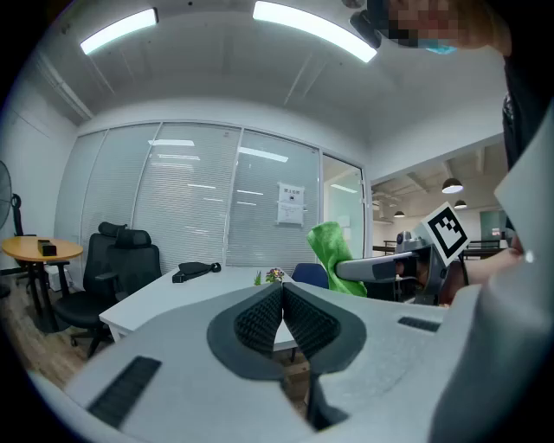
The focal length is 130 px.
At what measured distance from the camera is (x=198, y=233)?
1.190m

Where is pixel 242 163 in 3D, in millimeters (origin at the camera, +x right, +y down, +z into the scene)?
(-413, -622, 1390)

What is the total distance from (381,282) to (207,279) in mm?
1023

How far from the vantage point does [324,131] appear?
180.9cm

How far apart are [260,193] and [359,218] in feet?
5.525

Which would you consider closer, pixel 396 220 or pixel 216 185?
pixel 216 185

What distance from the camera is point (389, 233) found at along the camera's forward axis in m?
3.224

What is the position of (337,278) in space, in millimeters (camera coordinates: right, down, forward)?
(79, 82, 160)

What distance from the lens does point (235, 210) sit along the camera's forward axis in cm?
132.9

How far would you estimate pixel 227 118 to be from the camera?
1.360 metres

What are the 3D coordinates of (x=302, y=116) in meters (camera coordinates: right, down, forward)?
(0.364, -1.598, 1.715)

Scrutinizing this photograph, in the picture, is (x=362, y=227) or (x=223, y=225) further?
(x=362, y=227)

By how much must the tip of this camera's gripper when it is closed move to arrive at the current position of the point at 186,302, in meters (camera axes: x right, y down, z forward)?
(-0.466, 0.363, 0.389)

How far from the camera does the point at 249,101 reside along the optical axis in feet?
4.835

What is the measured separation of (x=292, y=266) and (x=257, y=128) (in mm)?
1745

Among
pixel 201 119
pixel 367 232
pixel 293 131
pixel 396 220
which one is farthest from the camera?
pixel 396 220

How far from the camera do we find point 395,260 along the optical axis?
122mm

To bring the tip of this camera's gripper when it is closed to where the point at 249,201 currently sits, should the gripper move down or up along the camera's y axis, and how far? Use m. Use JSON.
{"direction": "up", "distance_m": 0.242}

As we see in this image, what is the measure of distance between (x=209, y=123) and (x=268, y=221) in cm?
141.9

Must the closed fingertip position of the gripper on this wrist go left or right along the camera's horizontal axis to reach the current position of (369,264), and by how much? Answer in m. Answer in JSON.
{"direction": "right", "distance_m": 0.104}

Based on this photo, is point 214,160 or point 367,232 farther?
point 367,232

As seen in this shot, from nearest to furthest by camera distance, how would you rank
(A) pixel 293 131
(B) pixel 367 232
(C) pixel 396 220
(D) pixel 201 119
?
(D) pixel 201 119
(A) pixel 293 131
(B) pixel 367 232
(C) pixel 396 220

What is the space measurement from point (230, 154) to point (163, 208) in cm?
93.7

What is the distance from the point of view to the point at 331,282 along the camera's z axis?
17.2 cm

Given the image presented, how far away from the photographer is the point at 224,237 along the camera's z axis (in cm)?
126.2

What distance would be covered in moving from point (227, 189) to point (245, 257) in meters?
0.742

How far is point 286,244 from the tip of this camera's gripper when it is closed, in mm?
1381
